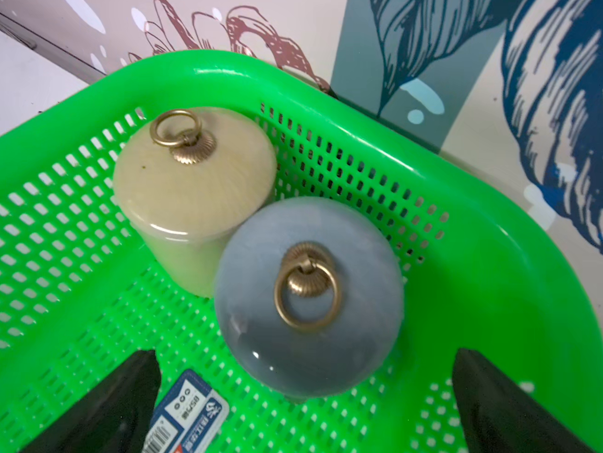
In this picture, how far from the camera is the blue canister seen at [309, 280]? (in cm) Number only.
12.3
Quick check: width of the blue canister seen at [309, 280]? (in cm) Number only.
7.6
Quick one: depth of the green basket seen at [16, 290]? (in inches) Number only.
6.7
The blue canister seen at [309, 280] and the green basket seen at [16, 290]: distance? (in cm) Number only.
16.8
